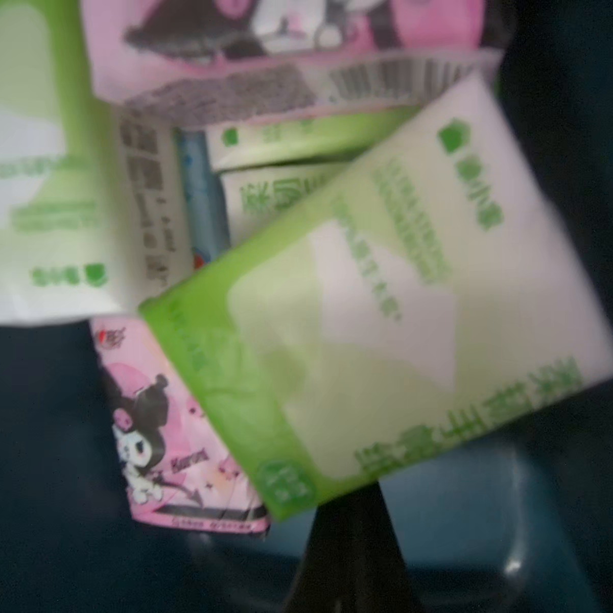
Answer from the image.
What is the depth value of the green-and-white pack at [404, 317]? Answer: 0.055m.
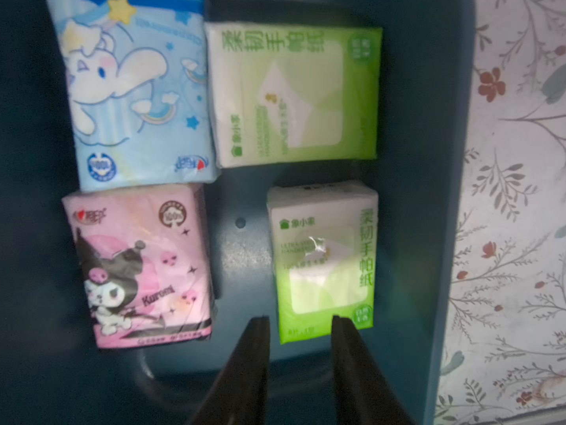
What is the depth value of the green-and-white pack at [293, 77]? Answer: 0.106m.
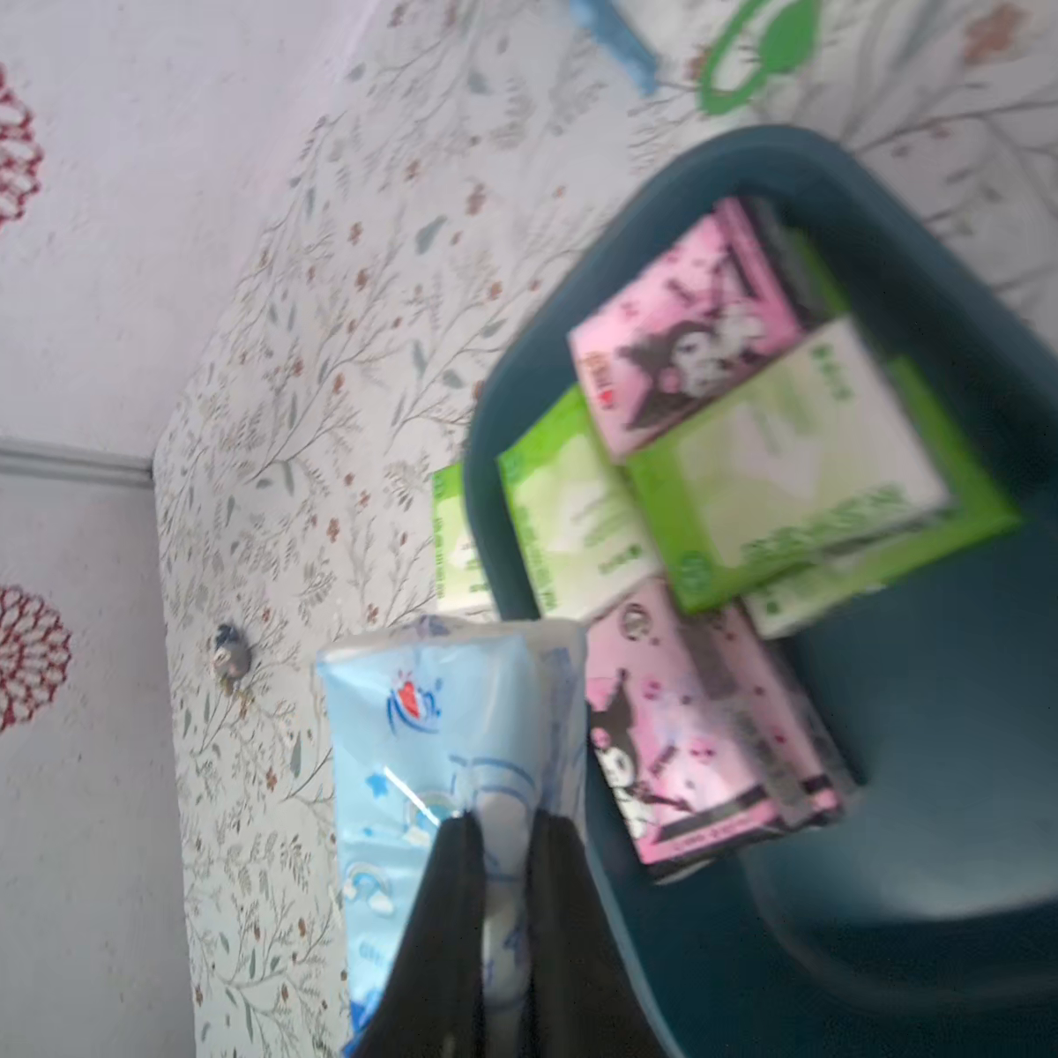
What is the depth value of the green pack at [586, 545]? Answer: 0.203m.
